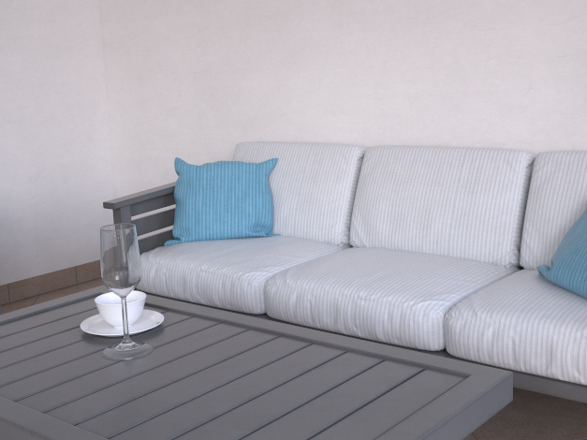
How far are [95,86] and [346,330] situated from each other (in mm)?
2346

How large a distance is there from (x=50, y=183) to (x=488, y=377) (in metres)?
3.03

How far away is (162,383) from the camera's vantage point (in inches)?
65.4

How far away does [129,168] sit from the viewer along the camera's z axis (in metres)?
4.34

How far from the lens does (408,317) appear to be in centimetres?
242

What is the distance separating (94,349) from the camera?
6.16 ft

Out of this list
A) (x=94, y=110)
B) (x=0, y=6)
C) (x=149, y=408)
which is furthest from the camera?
(x=94, y=110)

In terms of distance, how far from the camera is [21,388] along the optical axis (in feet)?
5.46

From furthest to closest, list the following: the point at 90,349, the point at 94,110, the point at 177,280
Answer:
the point at 94,110
the point at 177,280
the point at 90,349

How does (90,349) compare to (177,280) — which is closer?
(90,349)

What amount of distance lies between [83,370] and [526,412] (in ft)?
4.74

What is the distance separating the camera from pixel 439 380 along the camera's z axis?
1622 millimetres

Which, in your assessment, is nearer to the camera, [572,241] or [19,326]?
[19,326]

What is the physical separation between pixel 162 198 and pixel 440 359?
189 cm

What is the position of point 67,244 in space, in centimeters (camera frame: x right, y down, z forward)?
(-116, 13, 425)

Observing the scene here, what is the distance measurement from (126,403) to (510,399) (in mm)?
739

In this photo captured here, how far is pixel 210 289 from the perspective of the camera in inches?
115

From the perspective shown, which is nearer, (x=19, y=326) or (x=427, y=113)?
(x=19, y=326)

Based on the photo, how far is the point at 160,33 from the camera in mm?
4026

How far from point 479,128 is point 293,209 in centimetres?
78

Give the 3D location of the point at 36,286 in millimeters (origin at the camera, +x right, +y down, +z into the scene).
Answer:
(-1285, 331, 4128)

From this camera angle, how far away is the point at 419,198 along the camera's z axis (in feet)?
9.68

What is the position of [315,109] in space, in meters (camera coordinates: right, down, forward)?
(0.09, -0.47, 3.52)
